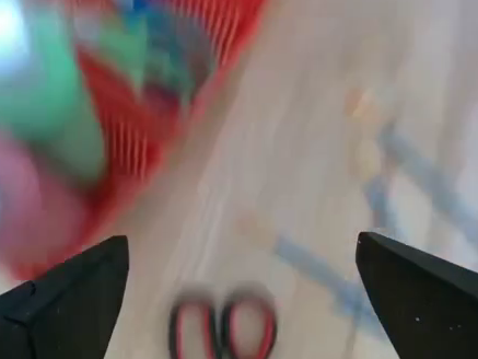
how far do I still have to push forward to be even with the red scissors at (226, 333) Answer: Something like 0.10 metres.
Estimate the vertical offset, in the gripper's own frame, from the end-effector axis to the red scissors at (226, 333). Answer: Move 0.13 metres down.
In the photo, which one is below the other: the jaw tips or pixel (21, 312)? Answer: Pixel (21, 312) appears below the jaw tips in the photo.
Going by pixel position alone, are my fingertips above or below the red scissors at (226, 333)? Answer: In the picture, the fingertips are above the red scissors at (226, 333).
